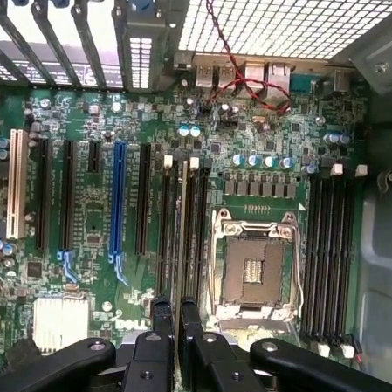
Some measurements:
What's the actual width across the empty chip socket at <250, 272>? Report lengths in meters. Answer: 0.047 m
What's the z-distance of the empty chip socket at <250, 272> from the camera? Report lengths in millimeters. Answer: 288 mm
